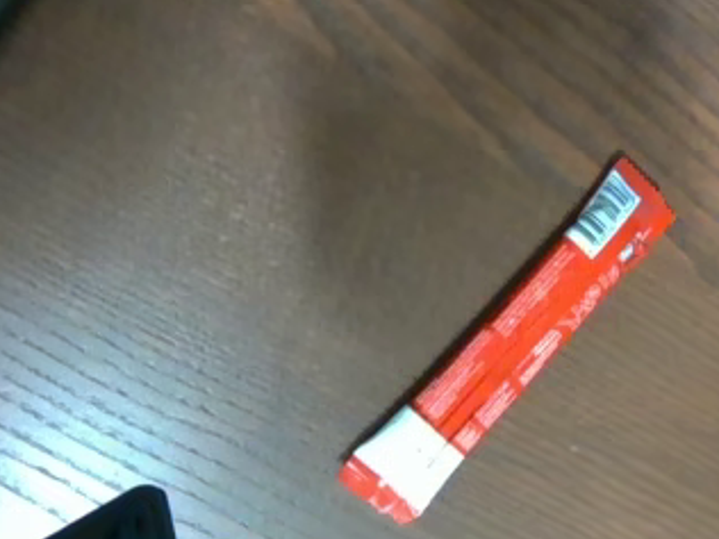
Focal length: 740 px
What is the Euclidean distance between the surface at <622, 76> and the surface at <310, 144> in inches? Roughly is fine. Answer: 5 in
Let me check the distance from the surface at <174, 446> to the surface at <242, 123>. (Unit: inches) Roughly is fine. Answer: 4 in
the depth at the surface at <310, 144> in inches? Roughly is fine. Answer: 10 in
Tell me if the surface at <319, 67> is nearer to the camera than 18 in. Answer: Yes
Please report the distance between the lens and the surface at <622, 76>. (Unit: inches) Roughly is fine. Answer: 11 in
